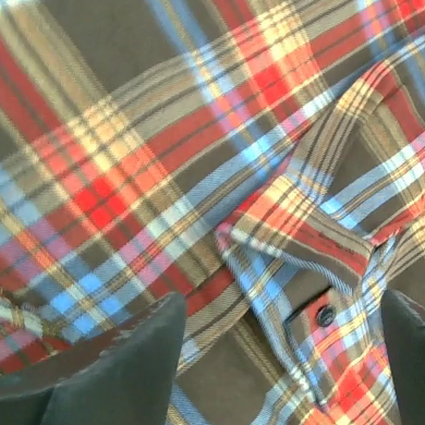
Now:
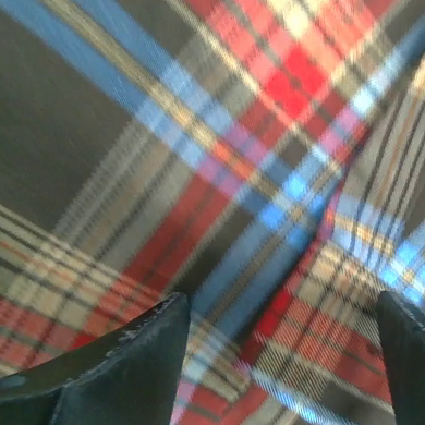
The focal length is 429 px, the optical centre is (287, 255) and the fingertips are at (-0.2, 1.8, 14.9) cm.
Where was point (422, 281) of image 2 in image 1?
[347, 224]
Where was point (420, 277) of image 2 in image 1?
[345, 221]
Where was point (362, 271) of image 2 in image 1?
[307, 199]
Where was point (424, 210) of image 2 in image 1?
[344, 181]
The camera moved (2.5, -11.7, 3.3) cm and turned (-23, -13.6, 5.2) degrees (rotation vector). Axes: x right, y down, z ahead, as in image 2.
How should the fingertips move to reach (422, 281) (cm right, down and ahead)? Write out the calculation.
Match in image 1: (347, 224)
Lens distortion: small
With the camera's turn undone = (347, 224) rotated by (23, 13.6, -5.2) degrees = (461, 13)
Parallax in y = 13 - 281 = -268 px
Pixels from centre = 13 - 255 = -242 px
Depth = (focal length * move down - pixels from centre * move ahead) / parallax = (429 * (-11.7) - (-242) * 3.3) / (-268) = (-5019.3 - (-798.6)) / (-268) = -4220.7 / (-268) = 15.7 cm
Right of the camera = (x - centre x) * depth / focal length = (422 - 287) * 15.7 / 429 = 4.9 cm
Down from the camera = (y - centre y) * depth / focal length = (281 - 255) * 15.7 / 429 = 1.0 cm
From the fingertips = (right, down, depth) - fingertips = (4.9, 1.0, 15.7) - (-0.2, 1.8, 14.9) = (5.1, -0.8, 0.8) cm
Between the fingers? no
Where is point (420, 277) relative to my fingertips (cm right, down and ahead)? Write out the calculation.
Match in image 1: (345, 221)
Lens distortion: small
With the camera's turn undone = (345, 221) rotated by (23, 13.6, -5.2) degrees = (458, 9)
Parallax in y = 9 - 277 = -268 px
Pixels from centre = 9 - 255 = -246 px
Depth = (focal length * move down - pixels from centre * move ahead) / parallax = (429 * (-11.7) - (-246) * 3.3) / (-268) = (-5019.3 - (-811.8)) / (-268) = -4207.5 / (-268) = 15.7 cm
Right of the camera = (x - centre x) * depth / focal length = (420 - 287) * 15.7 / 429 = 4.9 cm
Down from the camera = (y - centre y) * depth / focal length = (277 - 255) * 15.7 / 429 = 0.8 cm
From the fingertips = (right, down, depth) - fingertips = (4.9, 0.8, 15.7) - (-0.2, 1.8, 14.9) = (5.1, -1.0, 0.8) cm
Between the fingers? no
